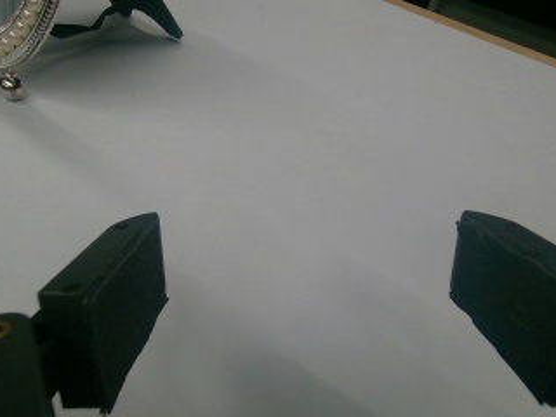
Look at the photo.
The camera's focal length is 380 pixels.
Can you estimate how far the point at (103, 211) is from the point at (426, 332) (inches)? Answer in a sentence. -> From the point at (426, 332) to the point at (103, 211) it is 5.5 in.
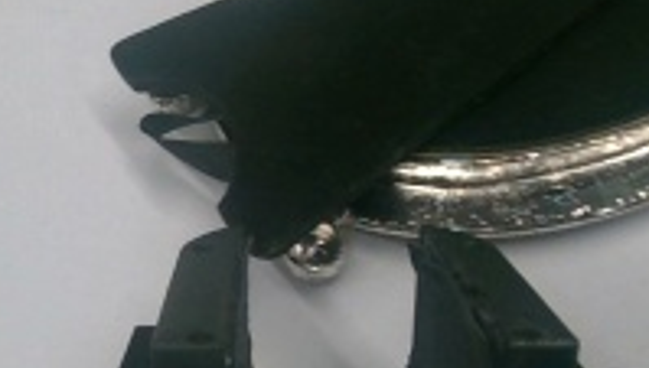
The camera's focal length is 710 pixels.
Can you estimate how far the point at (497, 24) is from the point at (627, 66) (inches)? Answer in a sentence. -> From the point at (627, 66) to the point at (497, 24) it is 1.1 in.
